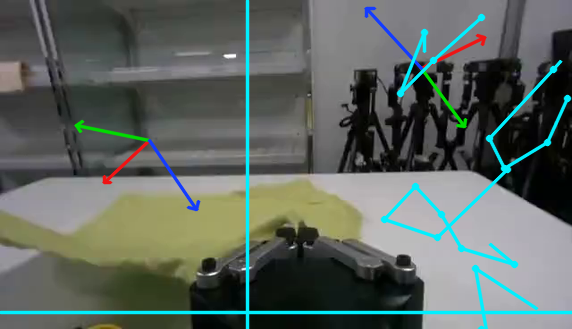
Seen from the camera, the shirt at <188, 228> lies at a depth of 0.5 m.
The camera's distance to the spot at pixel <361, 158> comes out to 1.3 m.
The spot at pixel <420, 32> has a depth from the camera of 1.6 m.
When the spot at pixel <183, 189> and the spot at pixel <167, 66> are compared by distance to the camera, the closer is the spot at pixel <183, 189>.
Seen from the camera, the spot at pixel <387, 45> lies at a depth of 1.6 m.
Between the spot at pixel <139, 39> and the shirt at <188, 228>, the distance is 1.4 m.
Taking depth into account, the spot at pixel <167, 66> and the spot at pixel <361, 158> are 1.1 m apart.
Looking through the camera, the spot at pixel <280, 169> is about 1.6 m away.
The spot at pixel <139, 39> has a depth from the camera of 1.5 m.
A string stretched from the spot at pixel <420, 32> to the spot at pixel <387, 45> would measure 0.2 m.
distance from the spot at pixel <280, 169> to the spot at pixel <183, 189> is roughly 0.9 m
